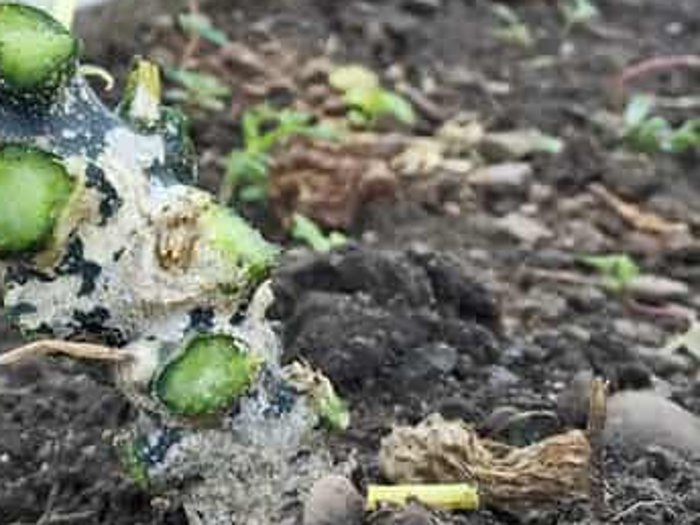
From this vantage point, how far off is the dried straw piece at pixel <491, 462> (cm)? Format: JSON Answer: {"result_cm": 51.2}
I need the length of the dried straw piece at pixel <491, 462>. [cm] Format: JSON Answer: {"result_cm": 3.6}
